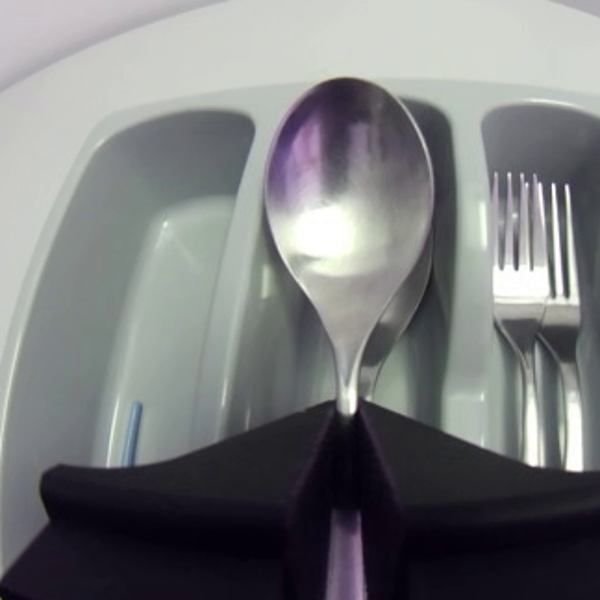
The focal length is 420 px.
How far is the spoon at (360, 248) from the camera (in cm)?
10.3
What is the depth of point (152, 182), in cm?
16.9
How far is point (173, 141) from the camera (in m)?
0.15
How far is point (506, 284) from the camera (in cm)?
14.3
